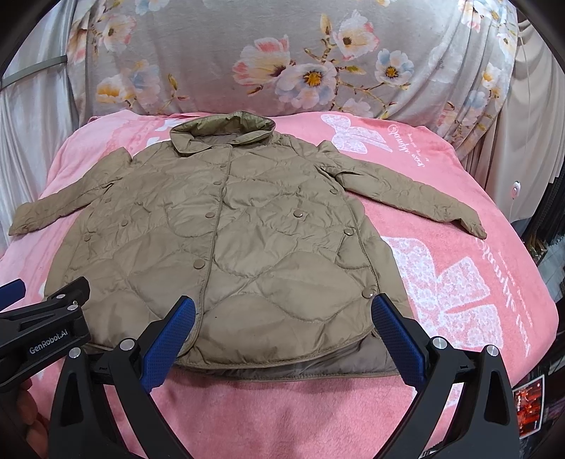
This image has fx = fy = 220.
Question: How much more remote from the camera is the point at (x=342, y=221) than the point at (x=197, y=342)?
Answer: 139 mm

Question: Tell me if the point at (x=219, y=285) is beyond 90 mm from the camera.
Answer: yep

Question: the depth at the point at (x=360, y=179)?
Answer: 394 mm

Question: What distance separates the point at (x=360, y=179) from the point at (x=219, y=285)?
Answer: 323 mm

